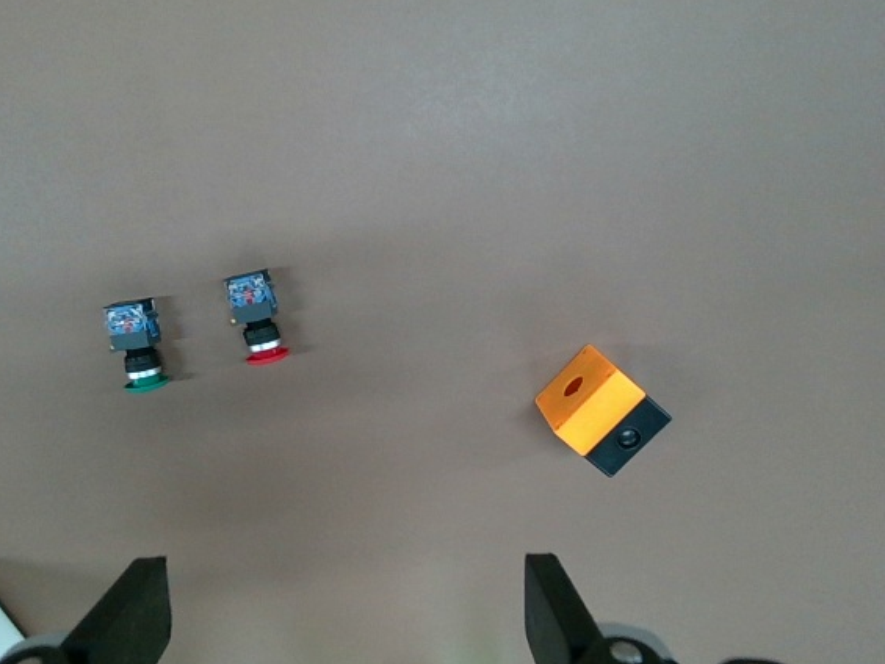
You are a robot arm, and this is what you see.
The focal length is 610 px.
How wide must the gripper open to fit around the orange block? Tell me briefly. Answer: Just about 2.8 inches.
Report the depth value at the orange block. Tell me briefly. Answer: Somewhere near 19.0 inches.
